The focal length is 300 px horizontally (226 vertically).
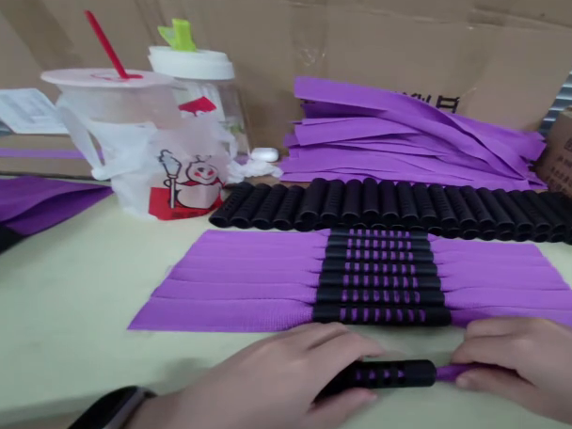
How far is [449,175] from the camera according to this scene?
0.46 meters

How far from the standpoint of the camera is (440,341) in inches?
7.75

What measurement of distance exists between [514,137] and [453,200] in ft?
0.73

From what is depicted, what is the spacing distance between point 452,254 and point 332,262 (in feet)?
0.43

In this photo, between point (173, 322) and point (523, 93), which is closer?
point (173, 322)

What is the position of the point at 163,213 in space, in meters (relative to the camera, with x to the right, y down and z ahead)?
(-0.134, 0.003, 0.410)

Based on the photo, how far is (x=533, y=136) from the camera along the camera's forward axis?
17.56 inches

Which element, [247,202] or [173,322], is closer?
[173,322]

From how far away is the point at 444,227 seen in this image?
0.32m

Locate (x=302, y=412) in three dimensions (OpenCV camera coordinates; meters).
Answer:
(0.005, 0.139, 0.142)

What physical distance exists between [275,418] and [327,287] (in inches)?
5.43

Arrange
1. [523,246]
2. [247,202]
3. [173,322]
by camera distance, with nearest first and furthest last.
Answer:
[173,322]
[523,246]
[247,202]

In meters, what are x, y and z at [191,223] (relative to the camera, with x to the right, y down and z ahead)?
(-0.106, 0.018, 0.407)

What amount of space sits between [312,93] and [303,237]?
26.8 cm

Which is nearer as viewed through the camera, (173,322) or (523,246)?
(173,322)

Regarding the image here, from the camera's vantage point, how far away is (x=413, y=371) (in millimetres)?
165

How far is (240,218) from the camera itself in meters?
0.38

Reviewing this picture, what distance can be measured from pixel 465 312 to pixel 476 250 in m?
0.12

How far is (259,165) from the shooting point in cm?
49.4

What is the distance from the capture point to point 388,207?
346 mm

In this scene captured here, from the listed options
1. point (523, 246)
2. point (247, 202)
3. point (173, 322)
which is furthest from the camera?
point (247, 202)

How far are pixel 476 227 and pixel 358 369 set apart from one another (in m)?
0.25

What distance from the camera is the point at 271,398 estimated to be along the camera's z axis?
141 millimetres
